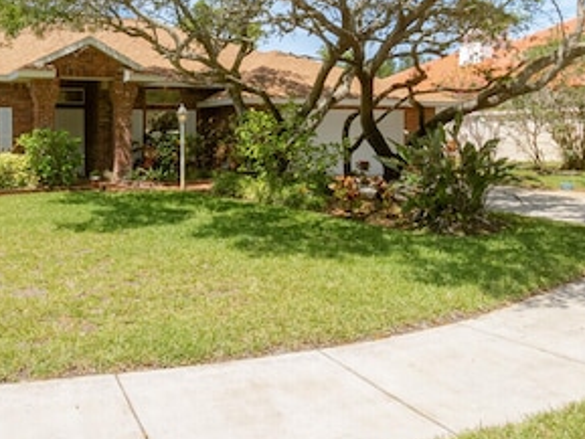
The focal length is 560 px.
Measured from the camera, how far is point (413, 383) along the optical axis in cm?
457

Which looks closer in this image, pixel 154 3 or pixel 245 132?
pixel 154 3

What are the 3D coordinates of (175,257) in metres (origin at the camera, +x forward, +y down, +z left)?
(7.69, 0.51, 1.65)

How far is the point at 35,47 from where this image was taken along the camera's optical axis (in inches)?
646

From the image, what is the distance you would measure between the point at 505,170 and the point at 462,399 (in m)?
7.58

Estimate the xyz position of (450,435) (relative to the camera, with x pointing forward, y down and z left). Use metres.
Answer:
(3.89, 1.27, -0.89)

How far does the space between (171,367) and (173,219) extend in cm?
641

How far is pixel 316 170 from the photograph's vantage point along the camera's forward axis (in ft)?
45.1

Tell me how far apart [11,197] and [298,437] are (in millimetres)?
11278

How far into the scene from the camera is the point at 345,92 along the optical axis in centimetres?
1432

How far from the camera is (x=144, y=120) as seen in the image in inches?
693

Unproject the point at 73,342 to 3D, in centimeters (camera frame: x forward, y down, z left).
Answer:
(462, 103, 185)

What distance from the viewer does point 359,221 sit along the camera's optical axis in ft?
37.7

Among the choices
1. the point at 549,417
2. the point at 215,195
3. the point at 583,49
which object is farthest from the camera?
the point at 215,195

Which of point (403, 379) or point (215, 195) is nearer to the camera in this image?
point (403, 379)

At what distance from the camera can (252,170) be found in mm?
15469

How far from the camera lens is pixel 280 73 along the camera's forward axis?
20532 millimetres

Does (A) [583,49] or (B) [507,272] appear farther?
(A) [583,49]

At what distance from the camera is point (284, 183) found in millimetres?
13557

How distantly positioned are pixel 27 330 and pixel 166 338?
4.12ft

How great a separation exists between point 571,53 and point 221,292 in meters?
7.76

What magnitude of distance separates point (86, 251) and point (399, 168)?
259 inches

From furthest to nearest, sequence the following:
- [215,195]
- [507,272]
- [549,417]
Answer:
[215,195], [507,272], [549,417]
